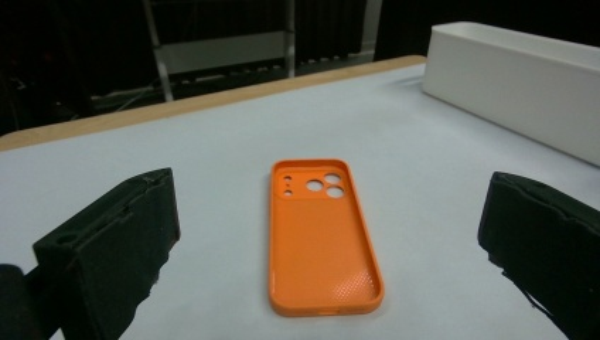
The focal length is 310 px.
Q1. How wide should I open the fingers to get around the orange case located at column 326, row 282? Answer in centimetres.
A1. Roughly 7.5 centimetres.

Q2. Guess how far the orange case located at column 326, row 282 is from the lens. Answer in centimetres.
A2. Roughly 20.6 centimetres.

